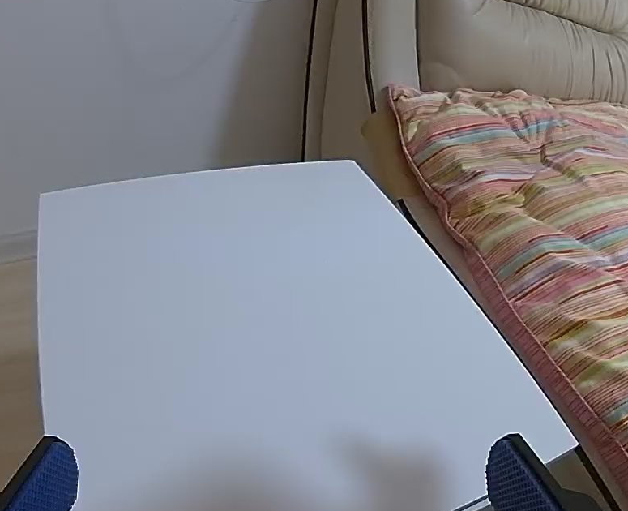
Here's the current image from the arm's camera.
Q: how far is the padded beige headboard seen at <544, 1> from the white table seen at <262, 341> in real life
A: 95.1 cm.
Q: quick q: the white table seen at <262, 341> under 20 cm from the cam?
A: No.
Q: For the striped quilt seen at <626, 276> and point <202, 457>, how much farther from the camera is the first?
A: 32.7 cm.
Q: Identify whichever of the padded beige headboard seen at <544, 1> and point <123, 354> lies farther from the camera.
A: The padded beige headboard seen at <544, 1>.
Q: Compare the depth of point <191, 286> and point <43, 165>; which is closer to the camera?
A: Point <191, 286>.
